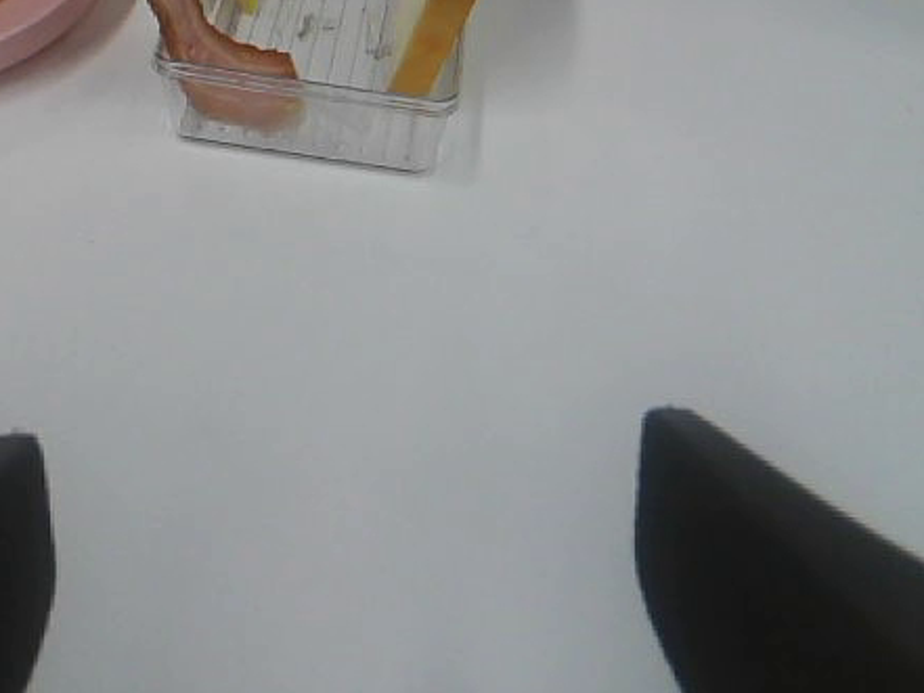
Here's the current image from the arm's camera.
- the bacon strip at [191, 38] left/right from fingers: Left: 5.2cm.
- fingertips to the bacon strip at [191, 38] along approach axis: 35.1cm.
